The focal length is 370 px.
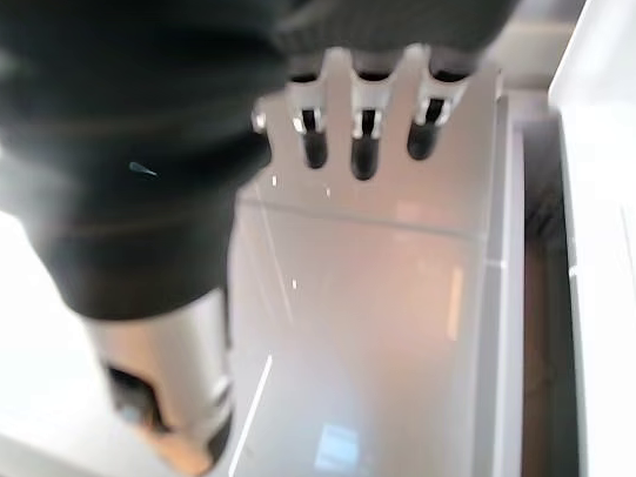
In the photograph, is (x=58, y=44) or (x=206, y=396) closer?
(x=58, y=44)

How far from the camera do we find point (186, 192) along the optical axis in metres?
0.057

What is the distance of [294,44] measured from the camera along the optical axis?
0.078m

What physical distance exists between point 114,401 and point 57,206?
51mm

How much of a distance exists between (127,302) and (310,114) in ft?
0.435

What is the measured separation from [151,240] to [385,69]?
0.126 meters

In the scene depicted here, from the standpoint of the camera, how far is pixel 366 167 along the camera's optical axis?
0.671 ft

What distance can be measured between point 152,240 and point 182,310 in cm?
2.0

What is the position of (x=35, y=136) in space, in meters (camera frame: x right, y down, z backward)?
(-0.037, -0.013, -0.049)

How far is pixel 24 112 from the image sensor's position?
0.047 meters

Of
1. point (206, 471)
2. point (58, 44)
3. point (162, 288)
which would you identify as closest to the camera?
point (58, 44)

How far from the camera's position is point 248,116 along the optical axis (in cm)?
6.3

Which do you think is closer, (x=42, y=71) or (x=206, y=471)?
(x=42, y=71)

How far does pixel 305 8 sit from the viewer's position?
6.8 cm

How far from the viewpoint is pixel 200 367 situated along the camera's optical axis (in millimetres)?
84

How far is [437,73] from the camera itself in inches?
5.97

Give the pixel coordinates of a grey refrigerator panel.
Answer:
(367,343)

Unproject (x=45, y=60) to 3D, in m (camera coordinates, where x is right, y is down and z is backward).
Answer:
(-0.032, -0.021, -0.044)
